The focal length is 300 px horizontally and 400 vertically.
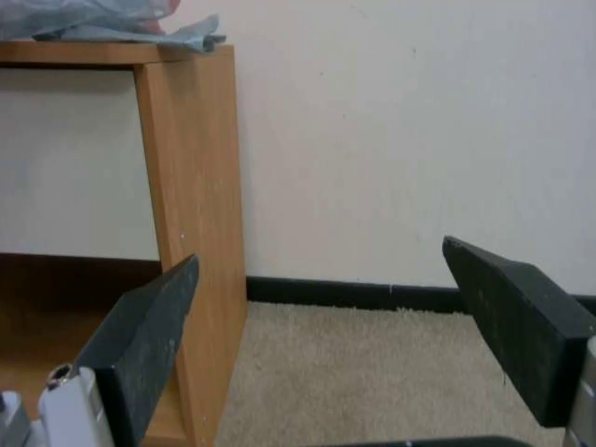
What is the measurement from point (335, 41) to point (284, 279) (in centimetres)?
43.1

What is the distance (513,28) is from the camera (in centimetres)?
57.6

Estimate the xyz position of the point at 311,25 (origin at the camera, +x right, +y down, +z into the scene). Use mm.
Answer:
(27, -294, 584)

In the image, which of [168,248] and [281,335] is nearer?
[168,248]

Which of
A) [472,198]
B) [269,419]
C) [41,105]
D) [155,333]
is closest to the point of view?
[155,333]

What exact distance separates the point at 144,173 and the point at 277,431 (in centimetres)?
40.4

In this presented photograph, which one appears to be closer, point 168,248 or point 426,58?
point 168,248

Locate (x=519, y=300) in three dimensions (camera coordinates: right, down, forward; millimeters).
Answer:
(63, 16, 85)

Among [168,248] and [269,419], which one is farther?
[269,419]

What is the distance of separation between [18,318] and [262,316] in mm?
474

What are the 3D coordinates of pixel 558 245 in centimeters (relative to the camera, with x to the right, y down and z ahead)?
(63.1, 3.4, 72.3)

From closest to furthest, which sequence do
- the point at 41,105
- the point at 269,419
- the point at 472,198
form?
the point at 41,105, the point at 269,419, the point at 472,198

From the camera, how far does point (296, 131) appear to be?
65.1 centimetres

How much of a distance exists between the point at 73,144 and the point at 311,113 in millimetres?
437

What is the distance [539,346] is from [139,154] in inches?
12.80

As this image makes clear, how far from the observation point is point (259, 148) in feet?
2.179

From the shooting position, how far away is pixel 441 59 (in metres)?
0.598

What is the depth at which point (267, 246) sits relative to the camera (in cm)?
74.5

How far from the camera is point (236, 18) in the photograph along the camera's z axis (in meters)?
0.582

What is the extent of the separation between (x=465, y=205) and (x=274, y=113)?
1.528 feet

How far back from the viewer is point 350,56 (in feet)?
1.970

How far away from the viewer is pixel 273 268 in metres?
0.768

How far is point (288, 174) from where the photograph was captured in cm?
68.3
